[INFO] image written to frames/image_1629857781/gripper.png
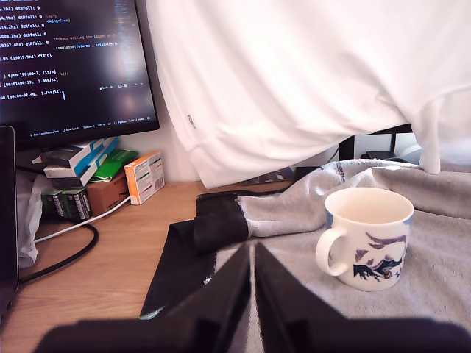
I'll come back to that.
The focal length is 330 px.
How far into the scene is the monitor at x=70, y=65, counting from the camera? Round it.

It's about 49 cm away.

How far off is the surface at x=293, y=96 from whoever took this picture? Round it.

That's 46 cm.

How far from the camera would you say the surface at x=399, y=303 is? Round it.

30 cm.

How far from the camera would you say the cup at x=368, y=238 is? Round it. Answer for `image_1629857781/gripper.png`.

Estimated at 30 cm.

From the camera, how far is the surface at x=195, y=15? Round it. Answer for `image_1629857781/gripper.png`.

Depth: 45 cm.

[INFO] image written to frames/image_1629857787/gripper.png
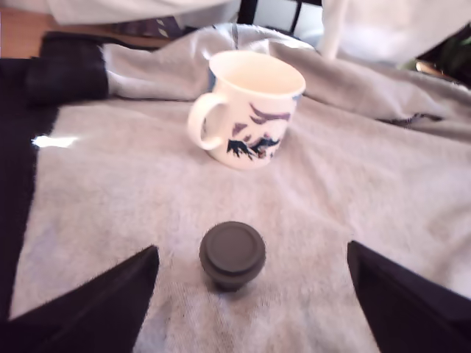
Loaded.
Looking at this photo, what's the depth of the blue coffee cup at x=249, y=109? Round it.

Approximately 25 cm.

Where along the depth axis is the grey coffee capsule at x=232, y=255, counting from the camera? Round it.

It's roughly 18 cm from the lens.

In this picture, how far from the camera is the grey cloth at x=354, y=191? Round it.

Roughly 30 cm.

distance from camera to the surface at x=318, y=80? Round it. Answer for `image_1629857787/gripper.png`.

The camera is 42 cm from the surface at x=318, y=80.

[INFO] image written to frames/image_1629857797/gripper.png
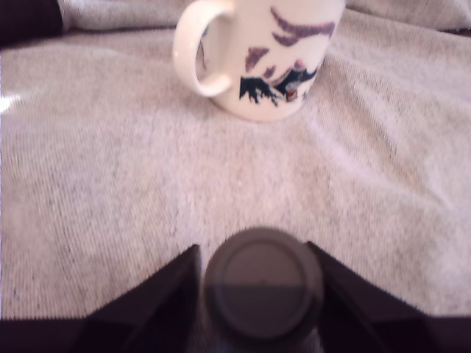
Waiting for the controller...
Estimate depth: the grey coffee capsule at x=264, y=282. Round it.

Depth: 10 cm.

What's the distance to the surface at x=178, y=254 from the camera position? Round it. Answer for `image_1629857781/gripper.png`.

That's 42 cm.

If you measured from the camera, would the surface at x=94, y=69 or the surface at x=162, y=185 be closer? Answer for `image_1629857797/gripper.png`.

the surface at x=162, y=185

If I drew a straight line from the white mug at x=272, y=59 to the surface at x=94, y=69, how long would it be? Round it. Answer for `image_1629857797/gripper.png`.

Somewhere around 12 cm.

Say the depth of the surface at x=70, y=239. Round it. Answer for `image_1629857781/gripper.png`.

Estimated at 49 cm.

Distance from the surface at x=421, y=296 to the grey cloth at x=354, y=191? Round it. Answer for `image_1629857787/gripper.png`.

About 22 cm, straight-line.

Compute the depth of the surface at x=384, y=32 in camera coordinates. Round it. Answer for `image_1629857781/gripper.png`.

About 42 cm from the camera.

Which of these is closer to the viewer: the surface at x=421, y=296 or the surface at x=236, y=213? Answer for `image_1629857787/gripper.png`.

The surface at x=421, y=296, by the look of it.

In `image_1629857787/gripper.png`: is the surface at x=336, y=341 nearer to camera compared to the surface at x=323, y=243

yes

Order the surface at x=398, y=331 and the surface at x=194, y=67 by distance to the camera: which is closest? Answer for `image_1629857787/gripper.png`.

It looks like the surface at x=398, y=331 is nearer.

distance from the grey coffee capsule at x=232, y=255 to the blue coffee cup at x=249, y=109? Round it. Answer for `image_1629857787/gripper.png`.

Just about 12 cm.

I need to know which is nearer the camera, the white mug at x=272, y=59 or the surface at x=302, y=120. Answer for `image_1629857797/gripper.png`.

Closer: the white mug at x=272, y=59

